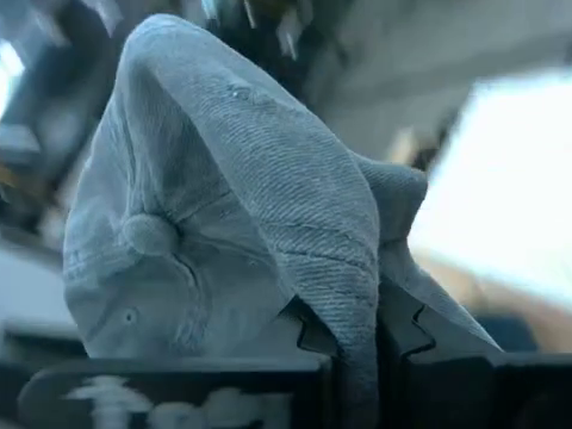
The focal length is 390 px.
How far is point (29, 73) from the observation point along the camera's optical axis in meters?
3.276

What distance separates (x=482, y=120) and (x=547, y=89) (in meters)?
0.087

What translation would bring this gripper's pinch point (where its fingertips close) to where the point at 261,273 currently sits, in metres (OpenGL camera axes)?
(-0.026, 0.001, -0.012)

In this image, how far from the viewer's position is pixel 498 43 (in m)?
2.080

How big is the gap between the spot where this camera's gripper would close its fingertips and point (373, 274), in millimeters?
31

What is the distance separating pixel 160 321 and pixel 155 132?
63 mm

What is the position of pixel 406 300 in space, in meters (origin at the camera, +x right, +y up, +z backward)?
(0.024, -0.017, -0.076)

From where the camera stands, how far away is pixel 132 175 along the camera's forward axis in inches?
4.96

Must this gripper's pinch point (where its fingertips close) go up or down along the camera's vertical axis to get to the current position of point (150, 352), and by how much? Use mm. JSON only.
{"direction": "down", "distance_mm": 29}

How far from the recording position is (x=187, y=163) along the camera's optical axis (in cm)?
11.8

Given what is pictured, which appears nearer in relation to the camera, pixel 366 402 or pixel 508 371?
pixel 508 371

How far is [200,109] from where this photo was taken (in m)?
0.095

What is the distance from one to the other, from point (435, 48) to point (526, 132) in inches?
105.77

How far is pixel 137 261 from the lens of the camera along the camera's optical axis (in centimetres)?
13.2

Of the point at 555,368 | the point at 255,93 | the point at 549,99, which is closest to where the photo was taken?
the point at 555,368

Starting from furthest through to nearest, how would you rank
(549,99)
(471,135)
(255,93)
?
(471,135) → (549,99) → (255,93)

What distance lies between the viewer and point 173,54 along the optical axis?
104mm

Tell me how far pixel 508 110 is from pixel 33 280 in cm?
284.7

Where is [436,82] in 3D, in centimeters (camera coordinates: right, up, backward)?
(98.8, 86.2, -246.3)

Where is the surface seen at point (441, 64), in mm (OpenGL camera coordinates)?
(1043, 1002, -2517)

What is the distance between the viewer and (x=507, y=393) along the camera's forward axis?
0.116 feet

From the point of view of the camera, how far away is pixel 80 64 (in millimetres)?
3328

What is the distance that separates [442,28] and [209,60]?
3208 millimetres

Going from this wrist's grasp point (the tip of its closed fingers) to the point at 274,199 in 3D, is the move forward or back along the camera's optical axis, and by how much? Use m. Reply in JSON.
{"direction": "back", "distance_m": 0.026}

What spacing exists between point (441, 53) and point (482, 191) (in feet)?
8.449

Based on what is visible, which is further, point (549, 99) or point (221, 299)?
point (549, 99)

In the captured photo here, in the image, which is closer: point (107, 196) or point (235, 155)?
point (235, 155)
